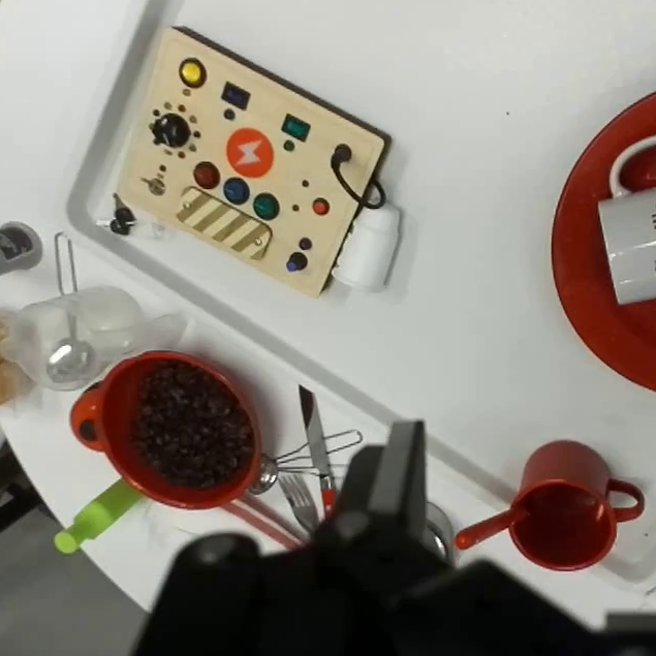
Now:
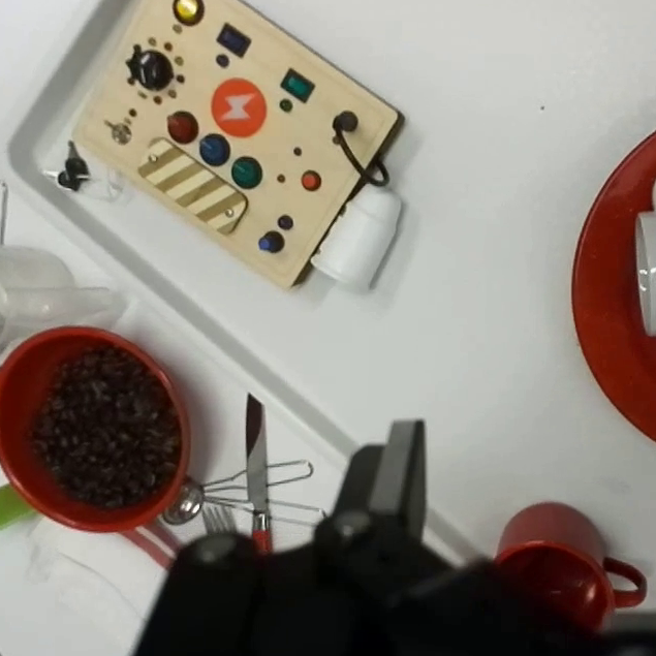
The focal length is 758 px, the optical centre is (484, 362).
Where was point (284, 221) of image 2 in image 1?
[304, 243]
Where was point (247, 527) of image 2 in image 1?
[316, 487]
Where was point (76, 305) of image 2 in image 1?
[149, 335]
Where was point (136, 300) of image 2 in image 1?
[193, 319]
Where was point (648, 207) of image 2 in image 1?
[607, 194]
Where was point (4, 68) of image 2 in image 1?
[46, 138]
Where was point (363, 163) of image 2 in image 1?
[359, 190]
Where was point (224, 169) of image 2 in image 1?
[247, 206]
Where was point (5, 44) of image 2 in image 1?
[43, 118]
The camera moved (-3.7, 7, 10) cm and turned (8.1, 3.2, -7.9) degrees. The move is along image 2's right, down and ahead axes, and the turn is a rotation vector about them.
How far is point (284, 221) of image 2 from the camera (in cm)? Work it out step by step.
In image 1: (304, 243)
Lens distortion: small
With the camera's turn undone = (304, 243) rotated by (-8.1, -3.2, 7.9) degrees = (272, 323)
Parallax in y = 323 - 221 = 102 px
Pixels from centre = 323 - 362 = -39 px
Depth = (focal length · move down - pixels from centre · move ahead) / parallax = (758 · 7 - (-39) · 10) / 102 = (5306 - (-390)) / 102 = 5696 / 102 = 55.8 cm
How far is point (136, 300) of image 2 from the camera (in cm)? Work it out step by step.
In image 1: (193, 319)
Lens distortion: small
With the camera's turn undone = (193, 319) rotated by (-8.1, -3.2, 7.9) degrees = (145, 383)
Parallax in y = 383 - 300 = 83 px
Pixels from centre = 383 - 362 = 21 px
Depth = (focal length · move down - pixels from centre · move ahead) / parallax = (758 · 7 - 21 · 10) / 83 = (5306 - 210) / 83 = 5096 / 83 = 61.4 cm
